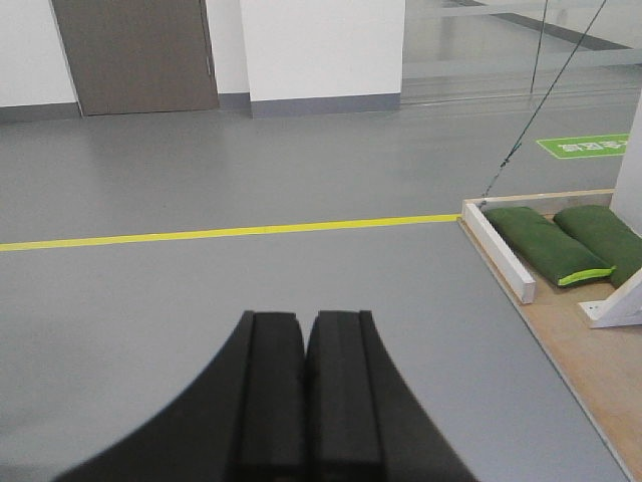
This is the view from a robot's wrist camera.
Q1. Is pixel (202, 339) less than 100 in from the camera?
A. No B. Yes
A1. B. Yes

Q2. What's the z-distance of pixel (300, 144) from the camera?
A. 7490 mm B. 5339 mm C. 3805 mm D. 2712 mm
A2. D. 2712 mm

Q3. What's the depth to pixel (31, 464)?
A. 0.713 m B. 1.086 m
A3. B. 1.086 m

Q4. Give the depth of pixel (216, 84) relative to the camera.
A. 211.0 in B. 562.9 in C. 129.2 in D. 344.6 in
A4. C. 129.2 in

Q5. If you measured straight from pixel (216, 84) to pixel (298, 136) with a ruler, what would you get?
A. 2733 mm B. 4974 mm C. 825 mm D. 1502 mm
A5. C. 825 mm

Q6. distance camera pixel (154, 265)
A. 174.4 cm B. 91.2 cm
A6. A. 174.4 cm

